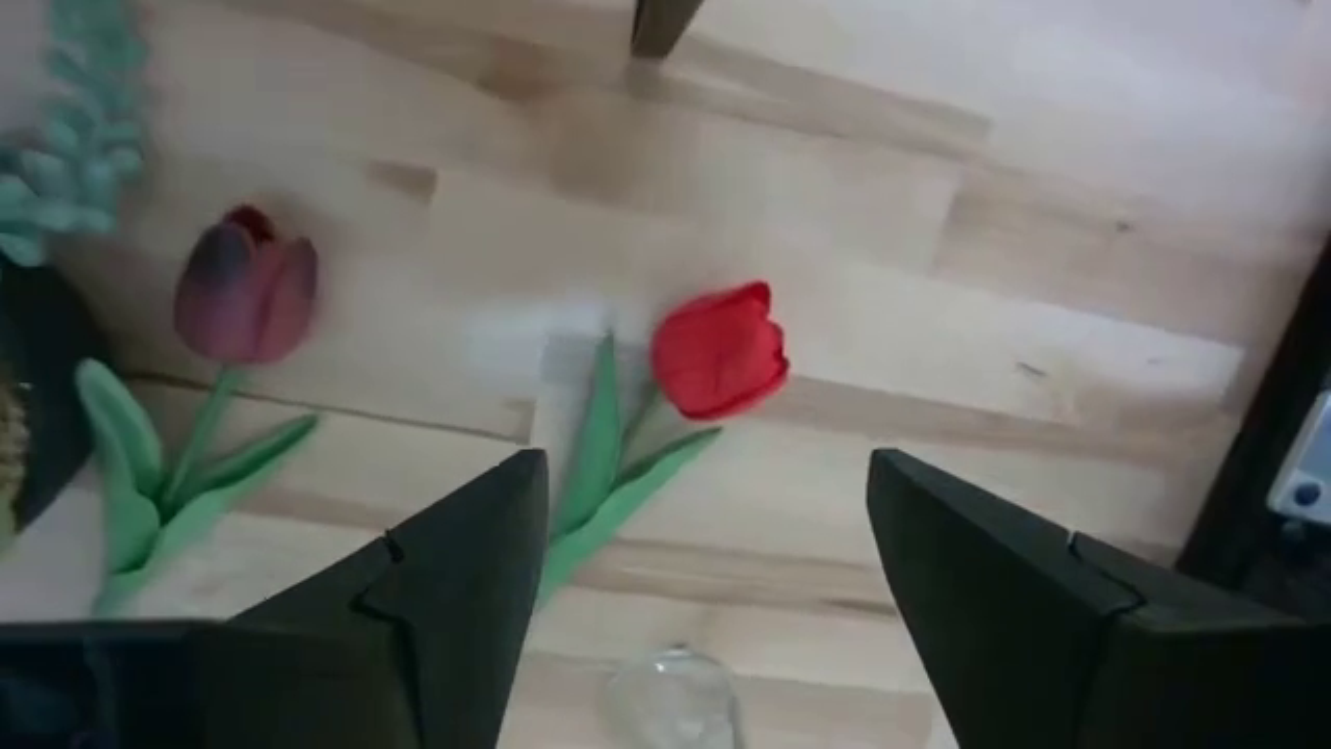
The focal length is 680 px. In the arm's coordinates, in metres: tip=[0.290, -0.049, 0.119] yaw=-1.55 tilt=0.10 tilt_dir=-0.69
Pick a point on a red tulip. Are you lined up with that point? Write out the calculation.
Red tulip: pixel (718, 354)
Spot straight below the gripper: (669, 324)
Error right in the image ~ 0.014 m
Error up in the image ~ -0.007 m
Image right, in the arm's axes = (cos(yaw), sin(yaw)) = (cos(-1.55), sin(-1.55)) = (0.021, -1.000)
Image up, in the arm's axes = (-sin(yaw), cos(yaw)) = (1.000, 0.021)
Move = error right * image right + error up * image up = 0.014 * (0.021, -1.000) + (-0.007) * (1.000, 0.021) = (-0.007, -0.014) m
Target = tip + move = (0.290, -0.049) + (-0.007, -0.014) = (0.283, -0.063) m
Length of the move = sqrt((-0.007)**2 + (-0.014)**2) = 0.016 m
Lined up (within 0.02 m)? 0.016 < 0.02, so yes
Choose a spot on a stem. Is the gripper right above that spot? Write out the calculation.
Stem: pixel (223, 383)
Spot straight below the gripper: (669, 324)
Error right in the image ~ -0.150 m
Error up in the image ~ -0.019 m
Image right, in the arm's axes = (cos(yaw), sin(yaw)) = (cos(-1.55), sin(-1.55)) = (0.021, -1.000)
Image up, in the arm's axes = (-sin(yaw), cos(yaw)) = (1.000, 0.021)
Move = error right * image right + error up * image up = -0.150 * (0.021, -1.000) + (-0.019) * (1.000, 0.021) = (-0.022, 0.150) m
Target = tip + move = (0.290, -0.049) + (-0.022, 0.150) = (0.268, 0.101) m
Length of the move = sqrt((-0.022)**2 + 0.150**2) = 0.152 m
Lined up (within 0.02 m)? 0.152 >= 0.02, so no
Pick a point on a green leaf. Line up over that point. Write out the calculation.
Green leaf: pixel (593, 465)
Spot straight below the gripper: (669, 324)
Error right in the image ~ -0.027 m
Error up in the image ~ -0.053 m
Image right, in the arm's axes = (cos(yaw), sin(yaw)) = (cos(-1.55), sin(-1.55)) = (0.021, -1.000)
Image up, in the arm's axes = (-sin(yaw), cos(yaw)) = (1.000, 0.021)
Move = error right * image right + error up * image up = -0.027 * (0.021, -1.000) + (-0.053) * (1.000, 0.021) = (-0.054, 0.026) m
Target = tip + move = (0.290, -0.049) + (-0.054, 0.026) = (0.236, -0.023) m
Length of the move = sqrt((-0.054)**2 + 0.026**2) = 0.060 m
Lined up before moving (within 0.02 m)? 0.060 >= 0.02, so no
